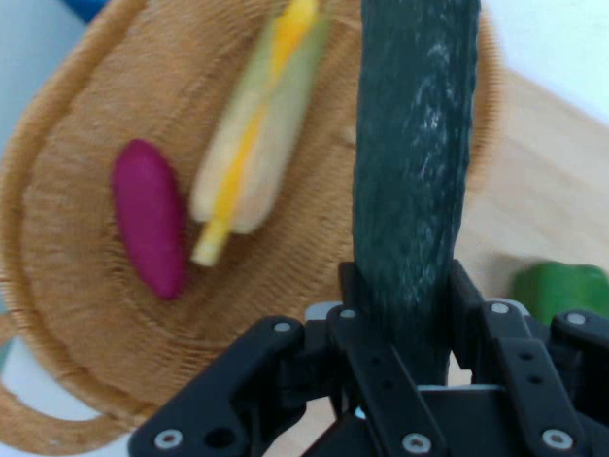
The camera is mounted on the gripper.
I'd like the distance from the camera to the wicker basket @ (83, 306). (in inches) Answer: About 16.3 in.
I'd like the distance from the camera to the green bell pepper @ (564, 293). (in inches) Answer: About 13.5 in.
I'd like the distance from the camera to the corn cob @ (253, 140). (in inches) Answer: About 14.8 in.
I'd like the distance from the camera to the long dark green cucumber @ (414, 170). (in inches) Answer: About 6.4 in.
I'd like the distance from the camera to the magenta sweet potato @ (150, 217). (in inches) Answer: About 15.6 in.
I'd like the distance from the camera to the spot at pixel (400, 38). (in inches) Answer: About 6.2 in.
